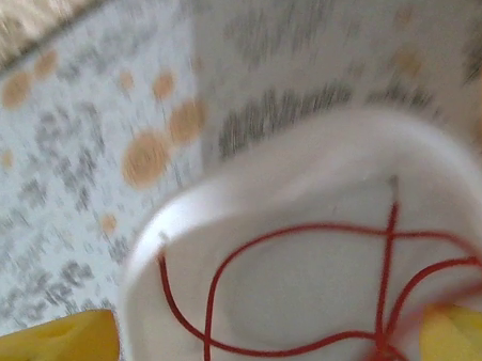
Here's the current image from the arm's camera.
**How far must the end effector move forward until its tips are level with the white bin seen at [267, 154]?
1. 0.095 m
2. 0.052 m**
1. 0.095 m

